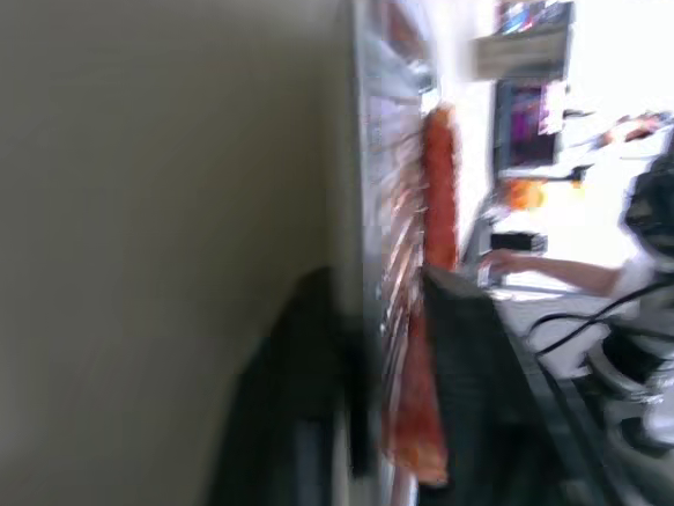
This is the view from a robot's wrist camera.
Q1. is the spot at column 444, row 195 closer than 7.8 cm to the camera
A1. nope

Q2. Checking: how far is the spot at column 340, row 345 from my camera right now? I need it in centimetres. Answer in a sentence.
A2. I'd estimate 6.8 cm.

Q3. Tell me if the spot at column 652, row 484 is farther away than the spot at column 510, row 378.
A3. yep

